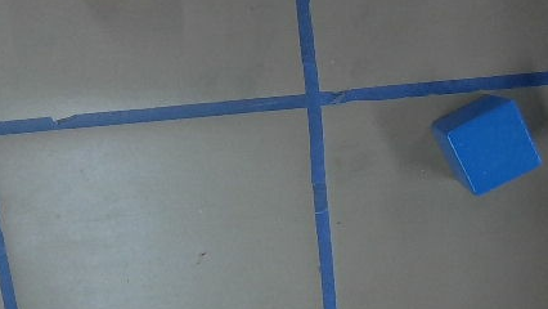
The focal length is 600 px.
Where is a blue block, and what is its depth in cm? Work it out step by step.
Position in the image: (486, 143)
Edge pixels: (467, 104), (506, 181)
Span in pixels = √((506 - 467)² + (181 - 104)²) = 86 px
True span ≈ 6.1 cm
Depth = focal length · true span / span in pixels = 600 · 6.1 / 86 = 42.6 cm
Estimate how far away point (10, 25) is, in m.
0.422
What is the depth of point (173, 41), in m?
0.425
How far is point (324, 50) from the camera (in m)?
0.427
